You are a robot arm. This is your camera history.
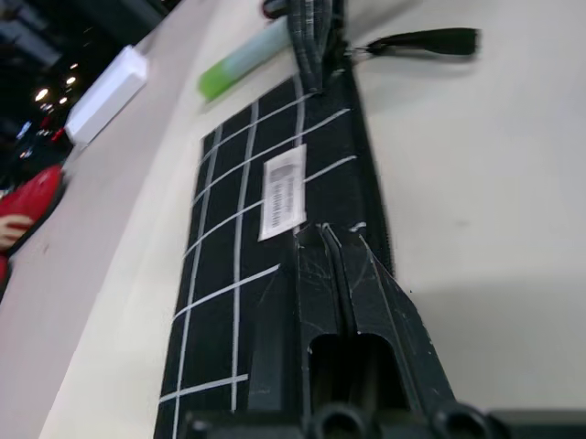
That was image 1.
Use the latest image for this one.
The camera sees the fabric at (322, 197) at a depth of 158 millimeters.
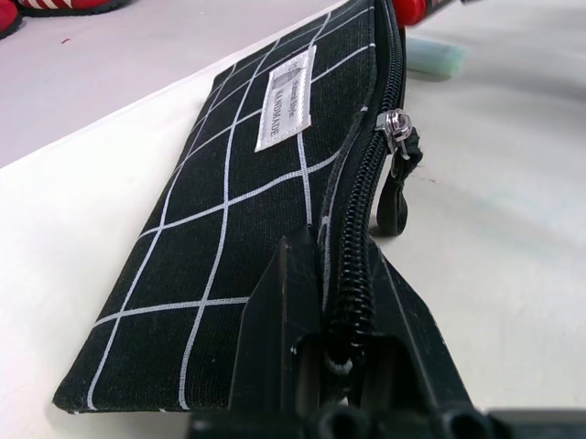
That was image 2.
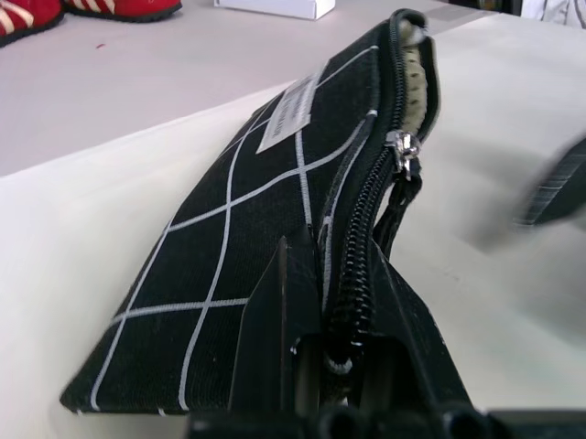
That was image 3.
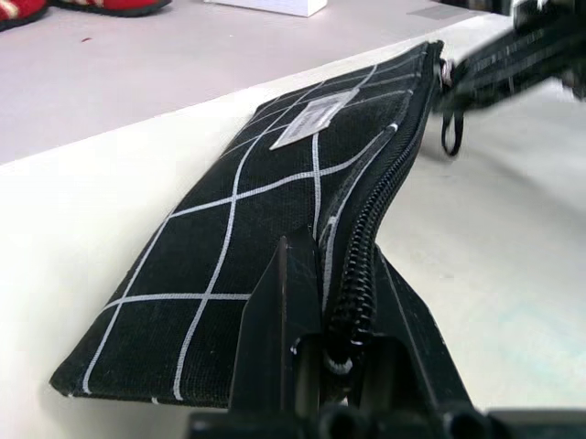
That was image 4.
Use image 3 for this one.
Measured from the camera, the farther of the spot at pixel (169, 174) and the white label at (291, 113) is the spot at pixel (169, 174).
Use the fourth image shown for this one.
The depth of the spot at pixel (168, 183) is 206 millimeters.
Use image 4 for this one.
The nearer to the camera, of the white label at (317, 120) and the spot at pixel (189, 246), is the spot at pixel (189, 246).
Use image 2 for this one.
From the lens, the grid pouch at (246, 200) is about 129 millimeters away.
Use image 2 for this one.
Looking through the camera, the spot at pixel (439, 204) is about 169 millimeters away.
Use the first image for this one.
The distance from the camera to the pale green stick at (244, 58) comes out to 311 millimeters.
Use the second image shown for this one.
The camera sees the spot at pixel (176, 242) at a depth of 142 millimeters.
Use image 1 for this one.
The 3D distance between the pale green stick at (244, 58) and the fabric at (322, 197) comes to 208 millimeters.
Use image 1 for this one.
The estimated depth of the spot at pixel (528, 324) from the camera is 101 millimeters.
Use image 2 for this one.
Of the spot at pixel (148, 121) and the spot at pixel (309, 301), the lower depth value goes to the spot at pixel (309, 301).
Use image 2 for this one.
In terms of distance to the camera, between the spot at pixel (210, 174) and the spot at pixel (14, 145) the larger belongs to the spot at pixel (14, 145).
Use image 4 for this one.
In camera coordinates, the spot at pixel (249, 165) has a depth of 158 millimeters.
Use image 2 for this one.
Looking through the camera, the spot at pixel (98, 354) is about 125 millimeters away.
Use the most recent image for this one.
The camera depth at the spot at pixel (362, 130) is 125 millimeters.
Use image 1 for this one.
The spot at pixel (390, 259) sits 136 millimeters from the camera.
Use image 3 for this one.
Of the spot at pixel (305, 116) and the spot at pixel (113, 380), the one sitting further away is the spot at pixel (305, 116).
